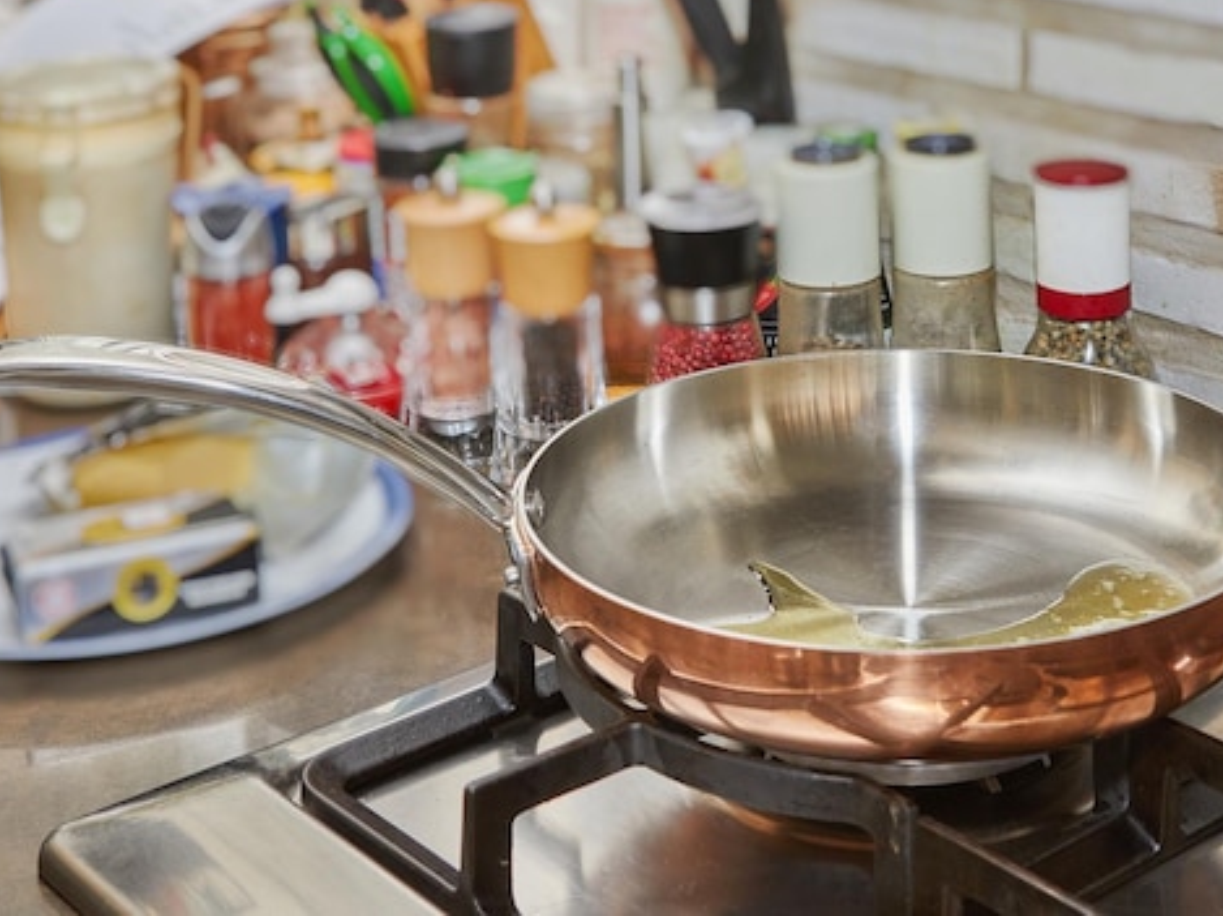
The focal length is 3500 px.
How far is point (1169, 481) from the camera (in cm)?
129.2
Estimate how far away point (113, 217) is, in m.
1.62
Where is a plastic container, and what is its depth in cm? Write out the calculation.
Location: (87, 194)
Edges: (84, 61), (92, 332)
Size in pixels = sqrt((92 - 84)**2 + (332 - 61)**2) = 271 px
True size ~ 12.5 cm
Distance = focal length * true size / size in pixels = 3500 * 12.5 / 271 = 161.4 cm
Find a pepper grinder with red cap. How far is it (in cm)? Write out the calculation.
Location: (1086, 267)
Edges: (1075, 160), (1096, 366)
Size in pixels = sqrt((1096 - 1075)**2 + (366 - 160)**2) = 207 px
True size ~ 8.2 cm
Distance = focal length * true size / size in pixels = 3500 * 8.2 / 207 = 138.6 cm
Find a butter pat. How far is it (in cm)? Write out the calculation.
Location: (131, 567)
Edges: (9, 585), (259, 546)
Size in pixels = sqrt((259 - 9)**2 + (585 - 546)**2) = 253 px
True size ~ 9.9 cm
Distance = focal length * true size / size in pixels = 3500 * 9.9 / 253 = 137.0 cm
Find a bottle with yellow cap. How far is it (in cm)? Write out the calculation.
Location: (449, 317)
Edges: (447, 173), (460, 458)
Size in pixels = sqrt((460 - 447)**2 + (458 - 173)**2) = 285 px
True size ~ 12.4 cm
Distance = focal length * true size / size in pixels = 3500 * 12.4 / 285 = 152.3 cm
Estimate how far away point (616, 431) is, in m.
1.30
